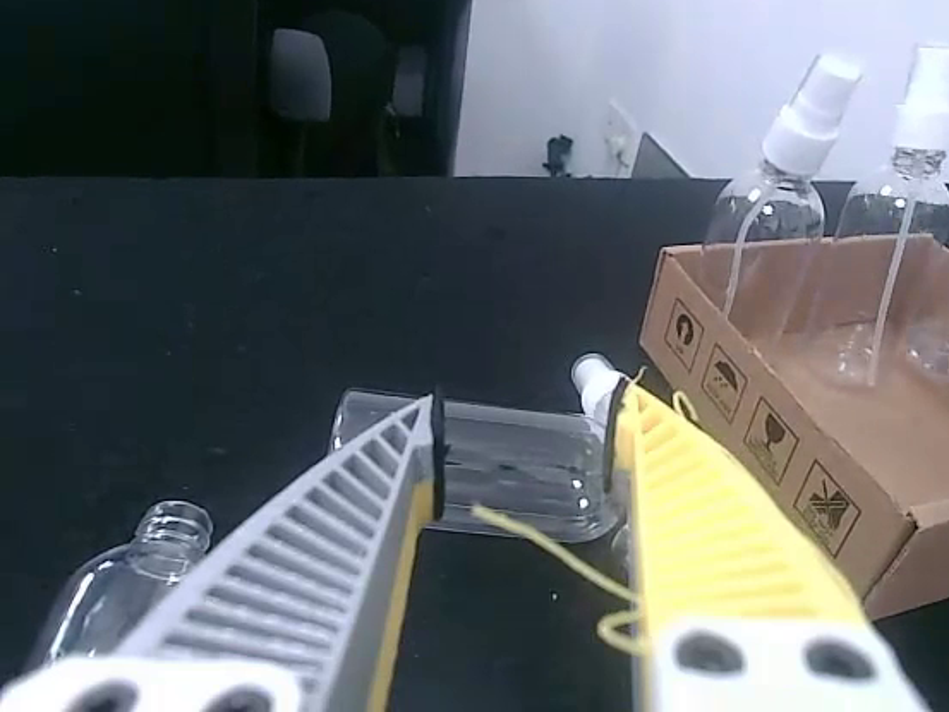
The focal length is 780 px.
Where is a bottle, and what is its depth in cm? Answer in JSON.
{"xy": [773, 205], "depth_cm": 30.0}
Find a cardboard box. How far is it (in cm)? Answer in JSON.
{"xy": [913, 476], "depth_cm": 31.9}
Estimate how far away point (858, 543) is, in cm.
25.2
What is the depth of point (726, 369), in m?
0.310
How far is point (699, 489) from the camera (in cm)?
10.6
